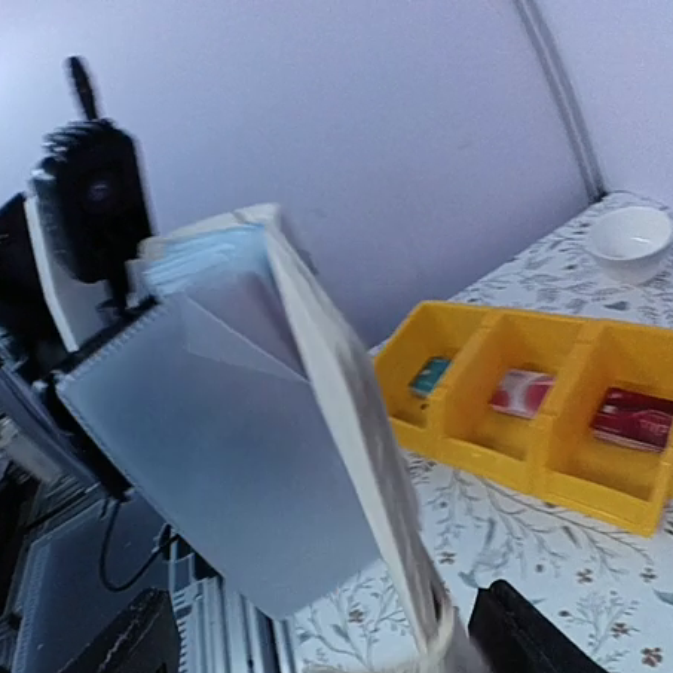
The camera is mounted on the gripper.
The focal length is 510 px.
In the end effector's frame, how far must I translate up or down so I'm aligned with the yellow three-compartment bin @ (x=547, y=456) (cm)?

You'd move 16.1 cm down.

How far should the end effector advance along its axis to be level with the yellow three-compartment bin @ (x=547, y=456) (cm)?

25.8 cm from the fingertips.

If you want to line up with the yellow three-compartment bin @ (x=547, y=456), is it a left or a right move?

Right, judging by the image.

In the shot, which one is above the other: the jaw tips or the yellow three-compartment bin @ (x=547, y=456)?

In the shot, the yellow three-compartment bin @ (x=547, y=456) is above the jaw tips.

